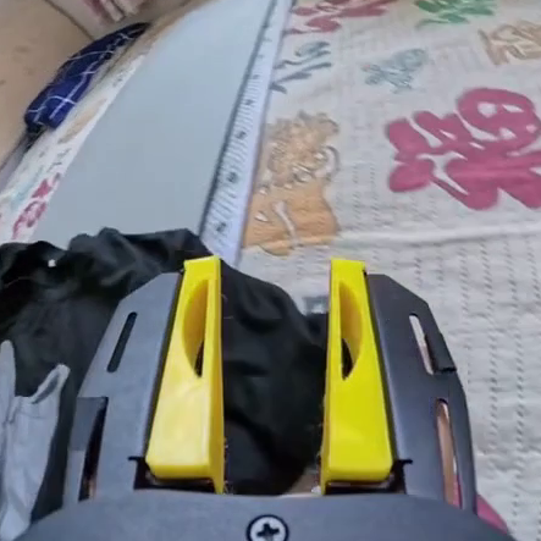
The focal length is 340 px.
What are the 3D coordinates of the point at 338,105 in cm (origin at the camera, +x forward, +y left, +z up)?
(35.6, -7.6, 18.4)

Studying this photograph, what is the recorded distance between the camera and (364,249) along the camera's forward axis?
261 mm

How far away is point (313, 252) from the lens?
28.3cm

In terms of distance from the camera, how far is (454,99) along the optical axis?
28.3cm

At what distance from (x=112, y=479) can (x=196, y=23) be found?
47.08 inches

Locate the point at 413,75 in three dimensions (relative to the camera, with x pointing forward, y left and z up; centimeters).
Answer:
(32.4, -15.6, 21.4)

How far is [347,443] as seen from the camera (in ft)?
0.205

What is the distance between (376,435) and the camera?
6.3 cm

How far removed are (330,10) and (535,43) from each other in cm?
38.4

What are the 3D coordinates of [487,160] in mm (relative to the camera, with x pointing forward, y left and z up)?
(238, -175, 89)

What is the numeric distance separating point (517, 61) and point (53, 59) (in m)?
2.097

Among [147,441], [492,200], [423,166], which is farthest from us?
[423,166]

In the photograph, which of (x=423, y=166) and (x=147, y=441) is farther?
(x=423, y=166)

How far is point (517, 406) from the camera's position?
0.159 meters

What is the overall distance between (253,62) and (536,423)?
585 mm

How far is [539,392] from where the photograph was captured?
0.509 ft

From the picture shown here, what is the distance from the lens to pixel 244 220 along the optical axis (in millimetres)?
338

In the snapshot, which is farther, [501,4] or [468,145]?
[501,4]

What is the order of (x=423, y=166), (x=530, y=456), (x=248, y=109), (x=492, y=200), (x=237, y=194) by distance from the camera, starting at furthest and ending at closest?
(x=248, y=109), (x=237, y=194), (x=423, y=166), (x=492, y=200), (x=530, y=456)

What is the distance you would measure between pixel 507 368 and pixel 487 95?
0.251m

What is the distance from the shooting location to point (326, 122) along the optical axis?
1.156ft

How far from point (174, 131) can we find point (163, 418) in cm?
52.1

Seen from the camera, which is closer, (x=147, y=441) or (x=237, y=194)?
(x=147, y=441)
